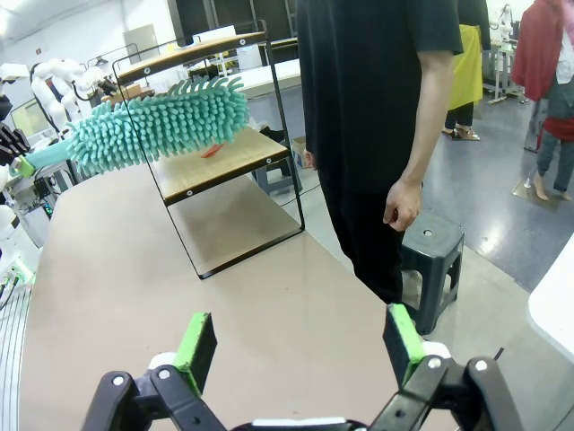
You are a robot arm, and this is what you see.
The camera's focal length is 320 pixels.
[request] Distance from camera to the point at (352, 189): does it exceed 0.36 m?
[reply] yes
[request] does the camera sit more than 2 m from the point at (49, 13)
[reply] yes
[request] Which is farther out, the point at (242, 396) or the point at (488, 225)?
[reply] the point at (488, 225)
